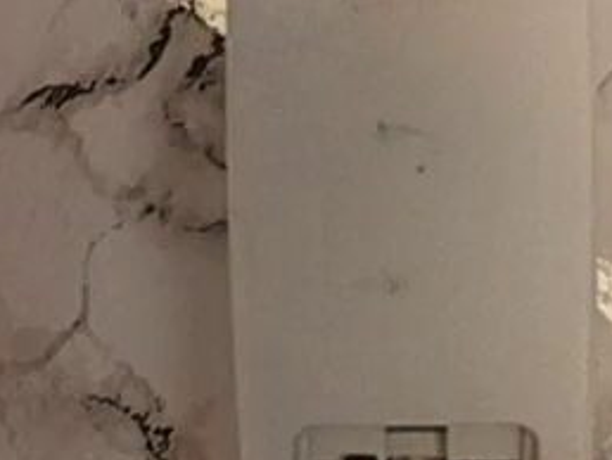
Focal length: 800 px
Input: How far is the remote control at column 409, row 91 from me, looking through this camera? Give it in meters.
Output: 0.071 m
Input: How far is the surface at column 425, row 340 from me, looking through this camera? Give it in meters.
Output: 0.073 m
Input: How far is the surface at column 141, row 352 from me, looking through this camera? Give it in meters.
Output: 0.104 m
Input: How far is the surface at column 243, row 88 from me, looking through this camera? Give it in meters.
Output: 0.073 m
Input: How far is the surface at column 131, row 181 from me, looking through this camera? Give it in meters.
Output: 0.103 m
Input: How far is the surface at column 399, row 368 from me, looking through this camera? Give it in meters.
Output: 0.074 m
